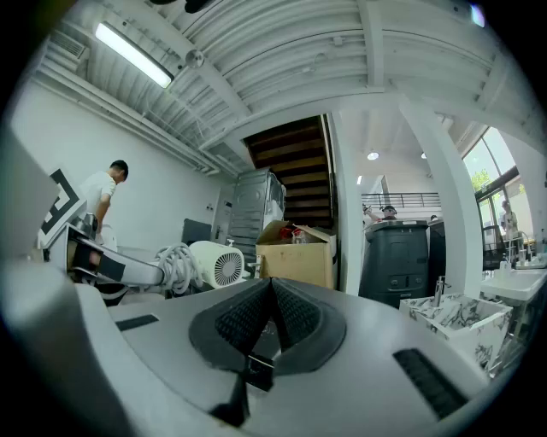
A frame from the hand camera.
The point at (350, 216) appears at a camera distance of 0.93 m.
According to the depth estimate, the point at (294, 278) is 0.79 m from the camera.
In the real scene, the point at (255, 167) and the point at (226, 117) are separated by 0.99 m, point to point.
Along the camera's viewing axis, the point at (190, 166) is 2.34 m out.
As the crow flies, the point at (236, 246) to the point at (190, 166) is 2.15 m.
